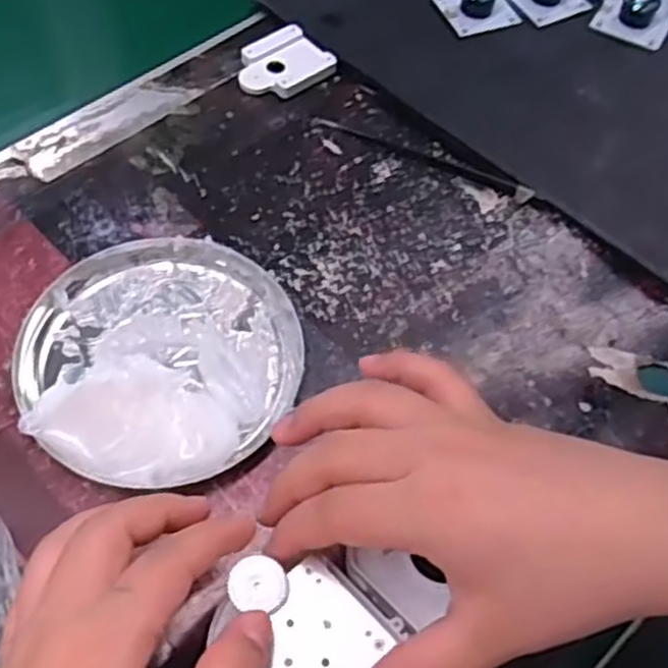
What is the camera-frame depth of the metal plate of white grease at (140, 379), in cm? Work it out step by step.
Opposite edges: (10, 364), (304, 364)
Actual size parallel to the image plane ≈ 13.4 cm
Size in the image = 304 - 10 = 294 px
Focal length ≈ 760 px
Distance from the camera = focal length * actual size / size in the image = 760 * 13.4 / 294 = 34.6 cm
